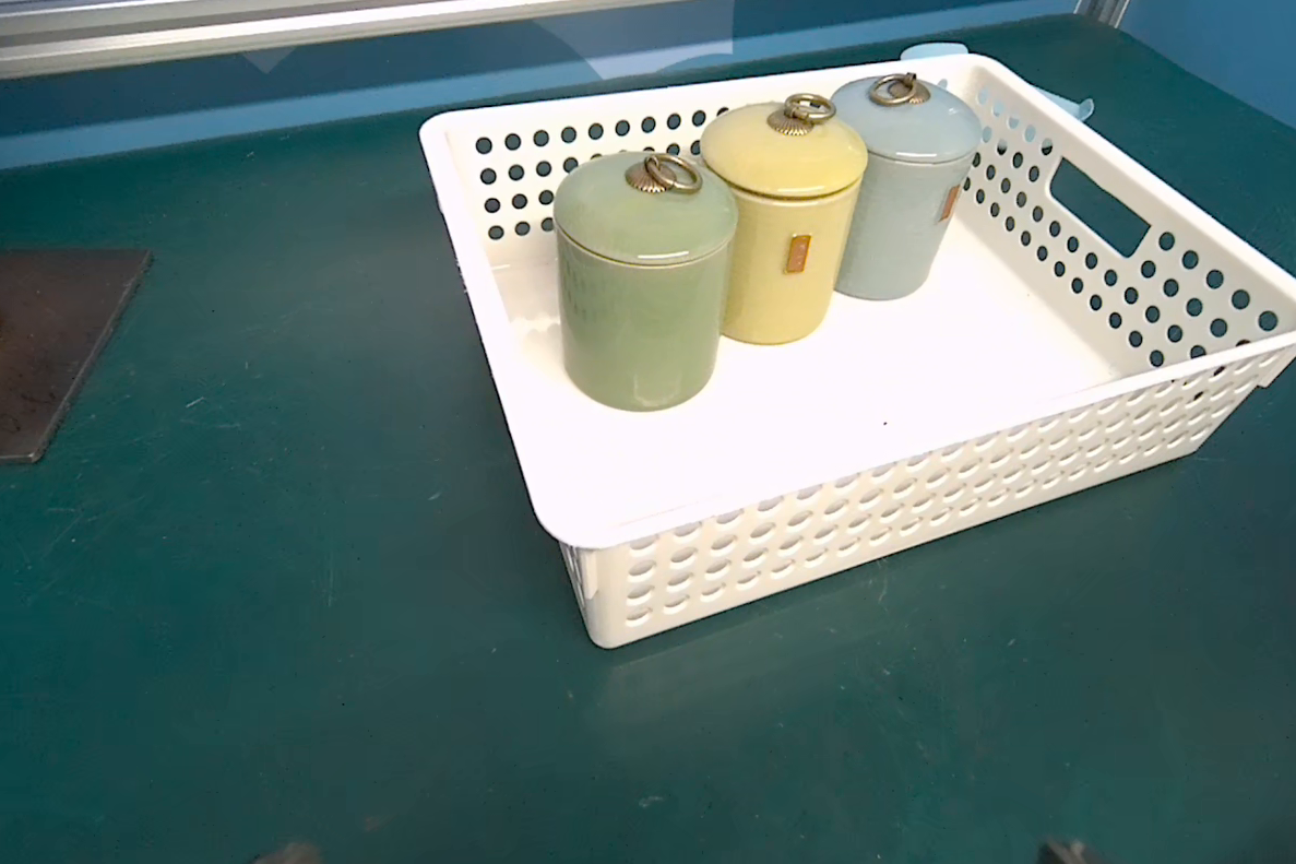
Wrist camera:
(1) Considering the gripper fingers open to 0.03 m, is the green canister at (648, 220) narrow enough to fit between them? Return a boolean.
Solution: False
(2) Which is it in the photo: is the white perforated basket at (997, 343) to the left or to the right of the green canister at (648, 220)?
Solution: Right
(3) Moving the green canister at (648, 220) horizontally to reach the pale blue canister at (917, 129): right or left?
Solution: Right
